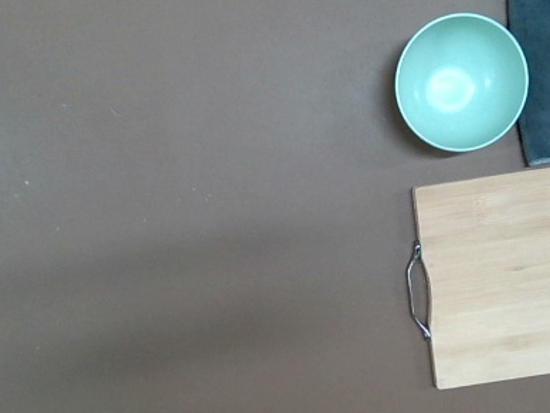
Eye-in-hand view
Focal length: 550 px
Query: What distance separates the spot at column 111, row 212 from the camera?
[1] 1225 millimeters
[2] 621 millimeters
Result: [2] 621 millimeters
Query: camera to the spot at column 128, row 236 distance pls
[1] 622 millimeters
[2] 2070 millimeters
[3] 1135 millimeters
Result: [1] 622 millimeters
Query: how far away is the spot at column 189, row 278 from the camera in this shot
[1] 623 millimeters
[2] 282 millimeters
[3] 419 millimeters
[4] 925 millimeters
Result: [1] 623 millimeters
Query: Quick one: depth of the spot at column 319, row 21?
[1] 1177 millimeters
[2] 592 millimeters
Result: [2] 592 millimeters
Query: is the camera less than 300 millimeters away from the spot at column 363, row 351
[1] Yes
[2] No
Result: [2] No
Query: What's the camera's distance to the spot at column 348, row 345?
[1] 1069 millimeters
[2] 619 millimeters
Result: [2] 619 millimeters
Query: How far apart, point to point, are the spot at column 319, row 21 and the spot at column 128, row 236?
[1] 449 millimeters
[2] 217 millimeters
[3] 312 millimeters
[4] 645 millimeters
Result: [3] 312 millimeters
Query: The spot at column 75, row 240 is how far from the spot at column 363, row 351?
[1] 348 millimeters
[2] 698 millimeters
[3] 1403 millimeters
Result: [1] 348 millimeters
